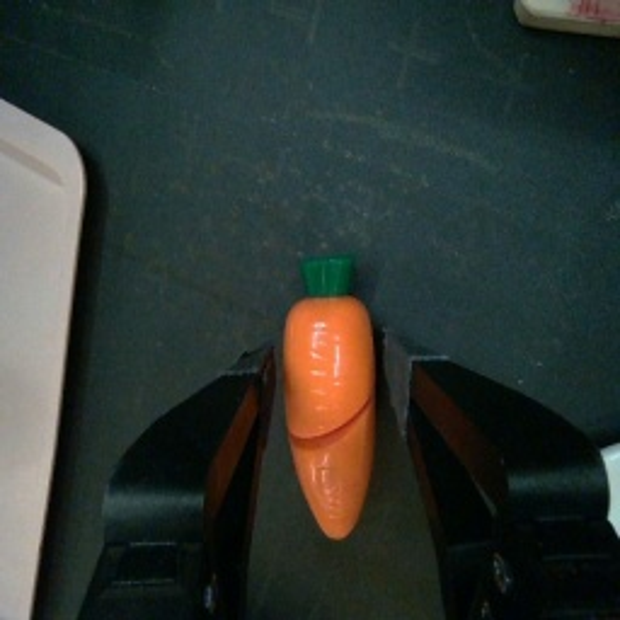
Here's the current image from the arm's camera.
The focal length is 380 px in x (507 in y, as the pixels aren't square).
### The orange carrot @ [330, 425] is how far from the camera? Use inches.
Around 5.1 inches.

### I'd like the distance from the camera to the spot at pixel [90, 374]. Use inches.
Roughly 7.2 inches.

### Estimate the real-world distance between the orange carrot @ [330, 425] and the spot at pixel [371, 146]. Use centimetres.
Somewhere around 8.1 centimetres.

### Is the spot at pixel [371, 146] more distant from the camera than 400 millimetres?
No.

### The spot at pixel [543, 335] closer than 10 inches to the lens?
Yes.

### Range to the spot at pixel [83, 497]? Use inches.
It's 7.4 inches away.

